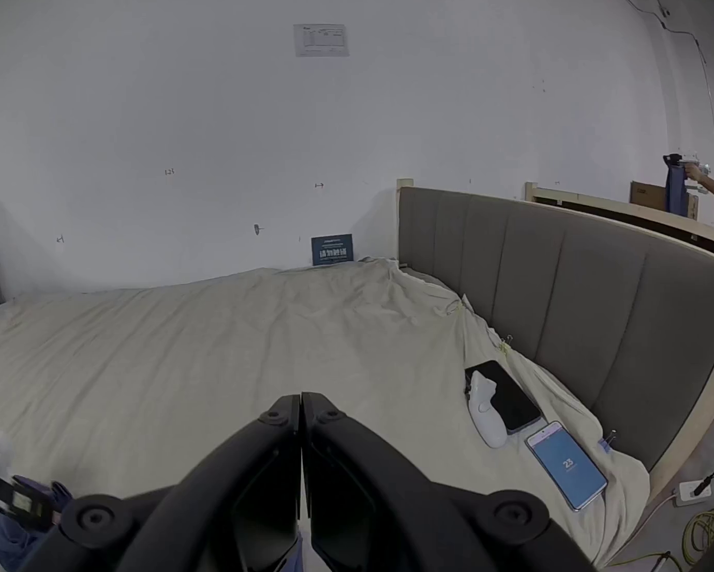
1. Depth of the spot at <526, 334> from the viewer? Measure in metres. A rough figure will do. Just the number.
0.53
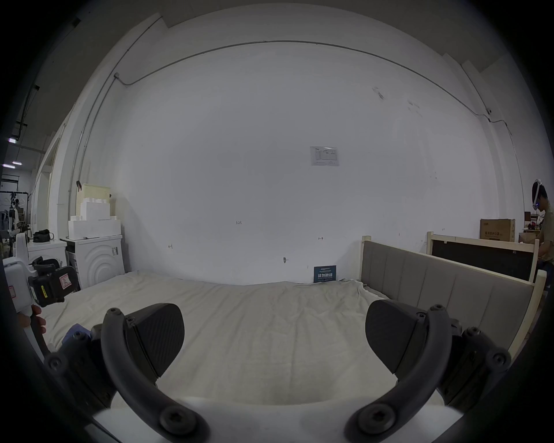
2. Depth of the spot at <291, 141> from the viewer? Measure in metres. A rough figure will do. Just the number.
1.18
